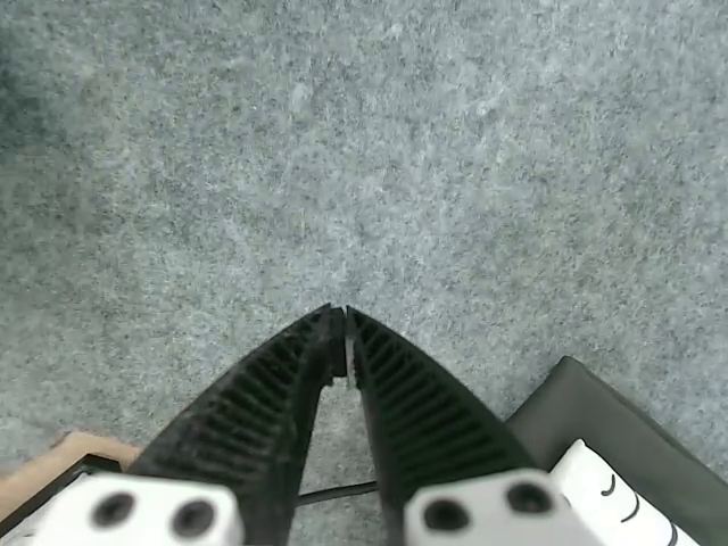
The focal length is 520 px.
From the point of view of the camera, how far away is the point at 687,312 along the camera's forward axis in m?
0.233

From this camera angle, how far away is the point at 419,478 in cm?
8.2

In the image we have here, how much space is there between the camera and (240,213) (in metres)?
0.198

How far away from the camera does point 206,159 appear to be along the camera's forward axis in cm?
19.2

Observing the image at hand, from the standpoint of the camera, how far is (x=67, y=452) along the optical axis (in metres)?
0.210

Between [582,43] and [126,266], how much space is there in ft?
0.635

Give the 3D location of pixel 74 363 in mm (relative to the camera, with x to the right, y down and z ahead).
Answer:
(-110, 38, 202)

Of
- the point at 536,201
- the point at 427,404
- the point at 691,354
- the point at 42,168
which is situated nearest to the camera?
the point at 427,404

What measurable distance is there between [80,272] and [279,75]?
0.343 feet

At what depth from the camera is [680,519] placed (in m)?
0.246

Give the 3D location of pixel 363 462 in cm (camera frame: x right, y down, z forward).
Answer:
(0.3, 8.7, 22.8)

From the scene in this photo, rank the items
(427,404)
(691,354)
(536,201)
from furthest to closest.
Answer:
(691,354) > (536,201) > (427,404)

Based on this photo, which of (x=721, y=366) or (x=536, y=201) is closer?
(x=536, y=201)

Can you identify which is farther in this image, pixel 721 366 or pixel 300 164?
pixel 721 366

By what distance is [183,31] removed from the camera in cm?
18.1

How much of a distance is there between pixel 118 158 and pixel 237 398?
126mm

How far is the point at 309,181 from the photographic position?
0.198 metres

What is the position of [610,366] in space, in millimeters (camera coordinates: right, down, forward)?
(114, 46, 234)

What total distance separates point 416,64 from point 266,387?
0.140m

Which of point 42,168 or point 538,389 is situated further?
point 538,389

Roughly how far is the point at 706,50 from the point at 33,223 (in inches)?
10.53

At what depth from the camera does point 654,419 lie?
244 mm

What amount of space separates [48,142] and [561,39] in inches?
7.57
